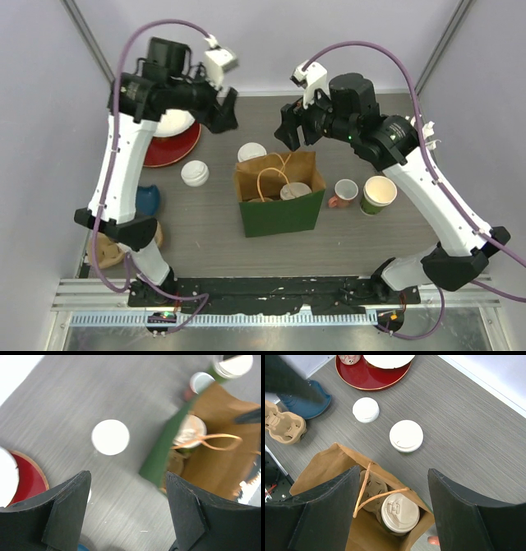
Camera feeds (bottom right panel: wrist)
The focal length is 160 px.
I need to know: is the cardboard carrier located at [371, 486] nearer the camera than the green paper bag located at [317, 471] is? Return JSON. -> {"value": false}
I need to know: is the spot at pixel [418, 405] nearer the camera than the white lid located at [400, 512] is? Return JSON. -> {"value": false}
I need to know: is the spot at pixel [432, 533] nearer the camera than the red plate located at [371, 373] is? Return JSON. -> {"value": true}
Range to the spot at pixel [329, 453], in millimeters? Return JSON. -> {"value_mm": 282}
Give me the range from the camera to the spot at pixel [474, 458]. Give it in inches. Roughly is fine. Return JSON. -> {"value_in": 20}
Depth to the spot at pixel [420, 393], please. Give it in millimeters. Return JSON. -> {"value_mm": 583}
